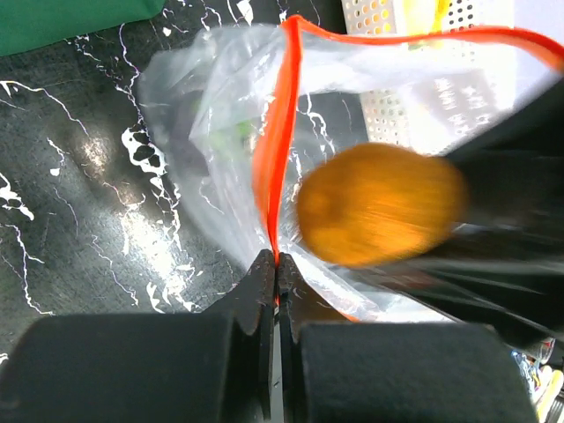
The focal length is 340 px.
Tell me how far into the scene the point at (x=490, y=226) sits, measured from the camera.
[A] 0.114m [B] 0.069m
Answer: [A]
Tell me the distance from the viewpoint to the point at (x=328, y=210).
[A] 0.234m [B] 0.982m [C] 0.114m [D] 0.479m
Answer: [C]
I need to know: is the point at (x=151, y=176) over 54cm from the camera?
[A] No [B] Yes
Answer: [A]
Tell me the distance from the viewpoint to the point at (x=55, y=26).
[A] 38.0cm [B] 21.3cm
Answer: [B]
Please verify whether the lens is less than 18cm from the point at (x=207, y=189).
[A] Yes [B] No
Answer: [B]
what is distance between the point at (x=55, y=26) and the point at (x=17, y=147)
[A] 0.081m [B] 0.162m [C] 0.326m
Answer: [A]
